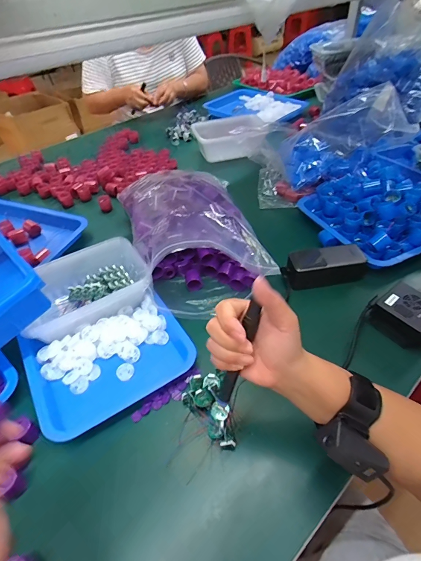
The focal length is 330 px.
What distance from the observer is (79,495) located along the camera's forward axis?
485 mm

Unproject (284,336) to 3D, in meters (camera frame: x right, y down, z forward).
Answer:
(0.070, 0.053, 0.309)

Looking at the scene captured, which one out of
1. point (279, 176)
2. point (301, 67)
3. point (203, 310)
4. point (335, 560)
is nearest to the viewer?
point (335, 560)

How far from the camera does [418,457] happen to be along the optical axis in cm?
33.7

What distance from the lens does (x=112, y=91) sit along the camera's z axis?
1255mm

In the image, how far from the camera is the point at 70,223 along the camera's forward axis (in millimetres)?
755

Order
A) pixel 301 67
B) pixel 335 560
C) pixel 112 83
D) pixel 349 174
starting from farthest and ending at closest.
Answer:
pixel 301 67 > pixel 112 83 > pixel 349 174 > pixel 335 560

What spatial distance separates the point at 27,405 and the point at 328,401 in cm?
39.5

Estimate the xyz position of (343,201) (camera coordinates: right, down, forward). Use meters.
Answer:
(0.283, -0.167, 0.690)

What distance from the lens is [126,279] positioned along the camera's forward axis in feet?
1.932

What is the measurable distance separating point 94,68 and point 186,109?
42.2 centimetres

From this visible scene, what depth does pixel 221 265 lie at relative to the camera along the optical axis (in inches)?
24.35

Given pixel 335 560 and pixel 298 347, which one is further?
pixel 335 560

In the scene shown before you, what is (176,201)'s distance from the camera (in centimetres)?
60.6

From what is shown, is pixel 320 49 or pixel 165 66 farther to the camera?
pixel 165 66

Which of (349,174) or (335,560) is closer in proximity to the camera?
(335,560)

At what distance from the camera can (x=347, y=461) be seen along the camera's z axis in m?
0.302

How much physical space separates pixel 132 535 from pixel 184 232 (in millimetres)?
495

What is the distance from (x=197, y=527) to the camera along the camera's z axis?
0.511 metres

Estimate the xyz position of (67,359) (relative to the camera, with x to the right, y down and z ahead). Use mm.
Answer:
(-216, 120, 492)

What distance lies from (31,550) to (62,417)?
168mm

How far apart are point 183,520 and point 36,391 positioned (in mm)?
306

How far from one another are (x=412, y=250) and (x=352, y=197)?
0.531 ft
